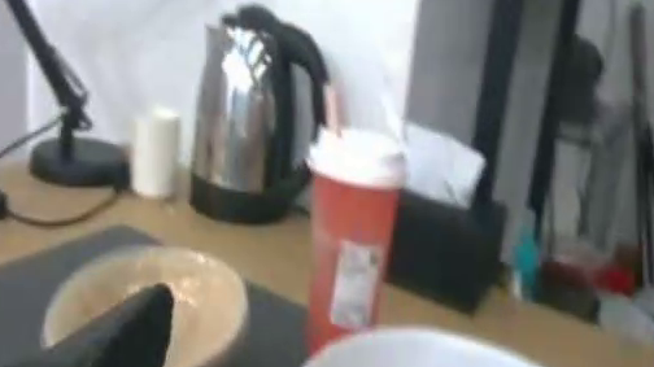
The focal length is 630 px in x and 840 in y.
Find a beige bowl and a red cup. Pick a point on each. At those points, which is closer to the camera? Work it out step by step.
Beige bowl: at (210, 293), depth ≈ 61.9 cm
Red cup: at (357, 164), depth ≈ 52.5 cm
Depths: 52.5 < 61.9
Closer: red cup
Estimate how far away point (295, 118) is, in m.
0.979
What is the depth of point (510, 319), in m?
0.855
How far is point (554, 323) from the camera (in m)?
0.875
